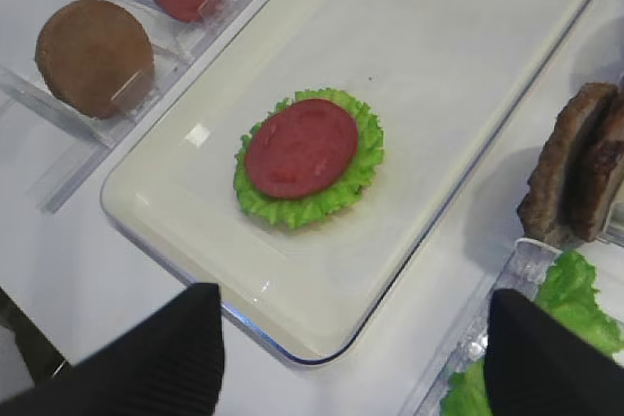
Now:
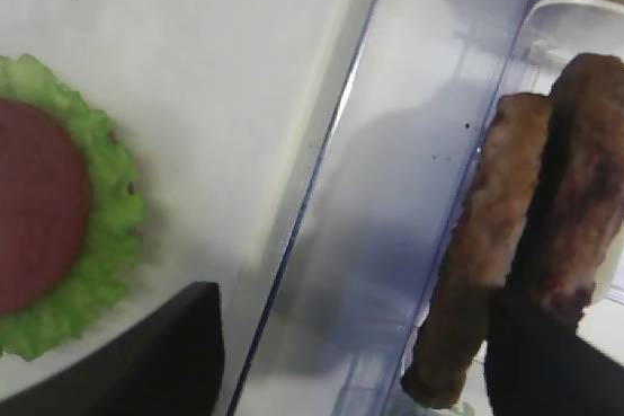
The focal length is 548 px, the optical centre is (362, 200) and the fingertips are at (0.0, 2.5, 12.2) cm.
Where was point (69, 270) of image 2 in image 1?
[330, 185]
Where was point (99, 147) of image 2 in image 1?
[368, 129]
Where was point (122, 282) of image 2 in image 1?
[359, 194]
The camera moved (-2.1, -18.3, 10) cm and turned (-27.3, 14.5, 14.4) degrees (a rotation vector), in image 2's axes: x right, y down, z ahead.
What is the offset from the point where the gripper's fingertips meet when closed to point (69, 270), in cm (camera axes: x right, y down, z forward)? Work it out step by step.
Match in image 1: (330, 185)
Lens distortion: small
Without the rotation = (330, 185) rotated by (27.3, -14.5, -14.4) degrees = (128, -78)
Disparity in y = -78 - 270 = -348 px
Pixels from centre = -78 - 200 = -278 px
Depth = (focal length * move down - pixels from centre * move ahead) / disparity = (548 * (-18.3) - (-278) * 10) / (-348) = (-10028.4 - (-2780)) / (-348) = -7248.4 / (-348) = 20.8 cm
Right of the camera ≈ -11.0 cm
Down from the camera ≈ 2.6 cm
Offset = (right, down, depth) - fingertips = (-11.0, 2.6, 20.8) - (0.0, 2.5, 12.2) = (-11.0, 0.1, 8.6) cm
Would the fingertips close on that exact spot? no
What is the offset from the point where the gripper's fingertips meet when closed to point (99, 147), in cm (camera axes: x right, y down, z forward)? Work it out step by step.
Match in image 1: (368, 129)
Lens distortion: small
Without the rotation = (368, 129) rotated by (27.3, -14.5, -14.4) degrees = (150, -165)
Disparity in y = -165 - 147 = -312 px
Pixels from centre = -165 - 200 = -365 px
Depth = (focal length * move down - pixels from centre * move ahead) / disparity = (548 * (-18.3) - (-365) * 10) / (-312) = (-10028.4 - (-3650)) / (-312) = -6378.4 / (-312) = 20.4 cm
Right of the camera = (x - centre x) * depth / focal length = (99 - 362) * 20.4 / 548 = -9.8 cm
Down from the camera = (y - centre y) * depth / focal length = (147 - 200) * 20.4 / 548 = -2.0 cm
Offset = (right, down, depth) - fingertips = (-9.8, -2.0, 20.4) - (0.0, 2.5, 12.2) = (-9.8, -4.5, 8.2) cm
Would the fingertips close on that exact spot? no
